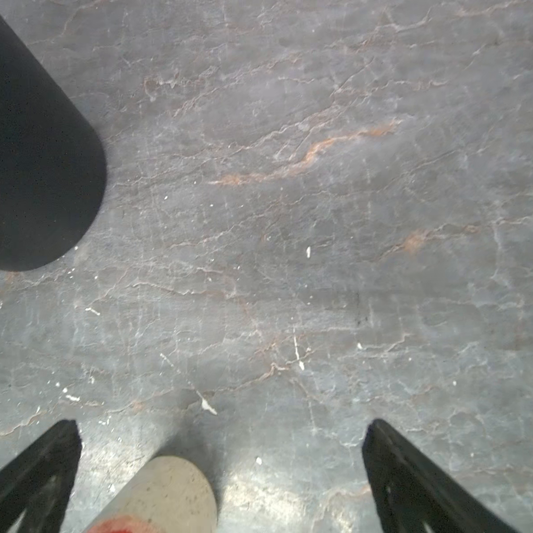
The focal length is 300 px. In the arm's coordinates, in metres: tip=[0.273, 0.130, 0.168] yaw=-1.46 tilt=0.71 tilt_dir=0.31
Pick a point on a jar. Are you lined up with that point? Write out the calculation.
Jar: pixel (161, 494)
Where the gripper would land if lowered vertically: (256, 377)
Offset right in the image: about -0.057 m
Offset up in the image: about -0.061 m
Image right, in the arm's axes = (cos(yaw), sin(yaw)) = (cos(-1.46), sin(-1.46)) = (0.111, -0.994)
Image up, in the arm's axes = (-sin(yaw), cos(yaw)) = (0.994, 0.111)
Move = offset right * image right + offset up * image up = -0.057 * (0.111, -0.994) + (-0.061) * (0.994, 0.111) = (-0.067, 0.050) m
Target = tip + move = (0.273, 0.130) + (-0.067, 0.050) = (0.206, 0.180) m
Distance to move = sqrt((-0.067)^2 + 0.050^2) = 0.084 m
Lined up (within 0.02 m)? 0.084 >= 0.02, so no
